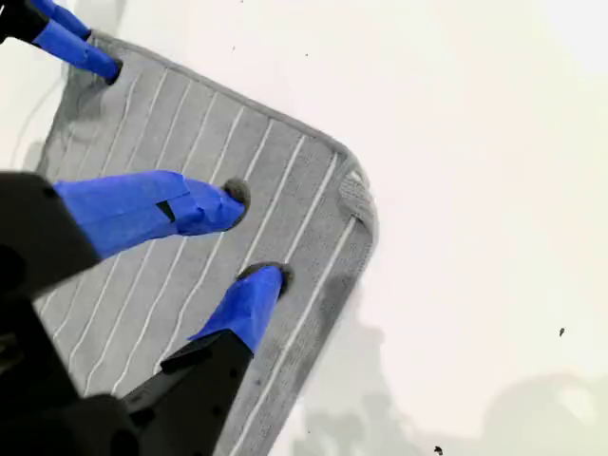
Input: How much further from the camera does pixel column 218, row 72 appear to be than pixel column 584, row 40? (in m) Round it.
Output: About 0.09 m.
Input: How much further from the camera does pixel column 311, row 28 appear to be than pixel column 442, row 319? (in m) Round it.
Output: About 0.04 m.
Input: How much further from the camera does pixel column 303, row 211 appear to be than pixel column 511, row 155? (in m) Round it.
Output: About 0.04 m.
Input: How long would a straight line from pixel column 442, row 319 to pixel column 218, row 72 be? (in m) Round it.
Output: About 0.19 m.
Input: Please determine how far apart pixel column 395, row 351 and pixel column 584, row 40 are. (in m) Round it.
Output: About 0.16 m.
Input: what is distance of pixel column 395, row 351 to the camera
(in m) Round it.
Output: About 0.20 m.
